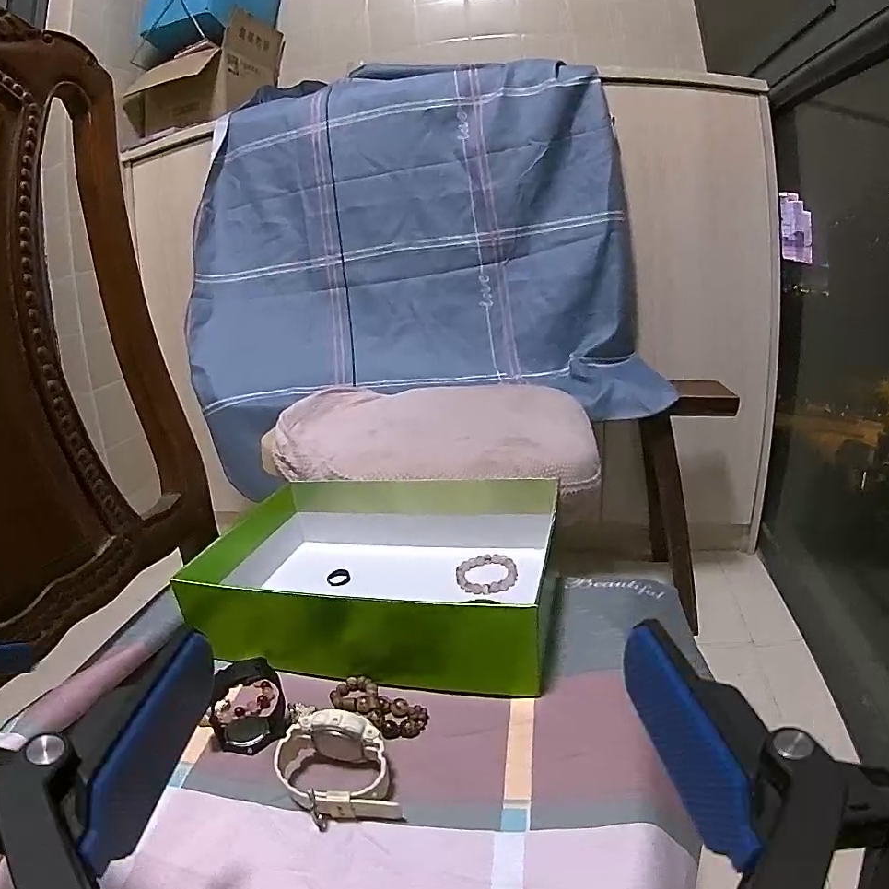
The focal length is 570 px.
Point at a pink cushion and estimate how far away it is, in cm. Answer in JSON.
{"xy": [432, 441], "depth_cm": 61.7}
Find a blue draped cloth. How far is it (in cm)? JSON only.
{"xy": [414, 248], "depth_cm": 109.9}
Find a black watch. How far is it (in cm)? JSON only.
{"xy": [248, 708], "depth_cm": 35.3}
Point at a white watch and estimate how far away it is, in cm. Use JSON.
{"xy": [335, 759], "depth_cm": 30.9}
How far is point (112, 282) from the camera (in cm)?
43.4
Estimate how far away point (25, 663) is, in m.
0.231
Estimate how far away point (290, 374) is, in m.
1.121
